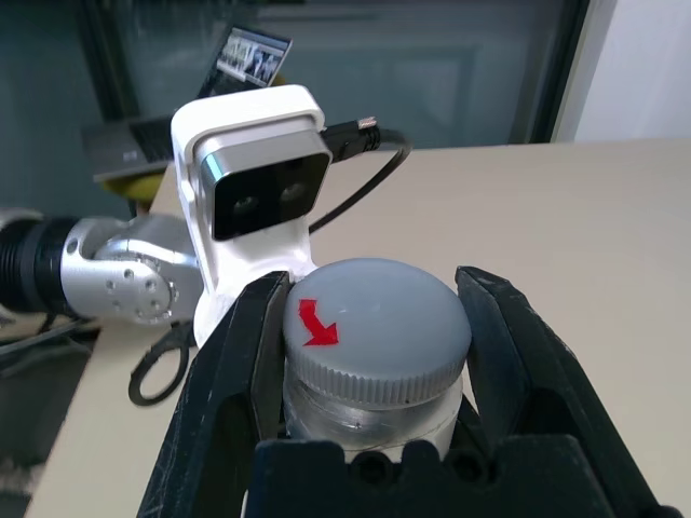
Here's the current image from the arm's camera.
[request] How far is the grey ribbed cap at (x=378, y=318) from where the picture was taken?
[reply] About 108 millimeters.
[request] Which is further into the scene, point (x=276, y=316) or point (x=136, y=491)?
[reply] Point (x=136, y=491).
[request] Which is at less depth: point (x=222, y=178) or point (x=267, y=236)?
[reply] Point (x=222, y=178).
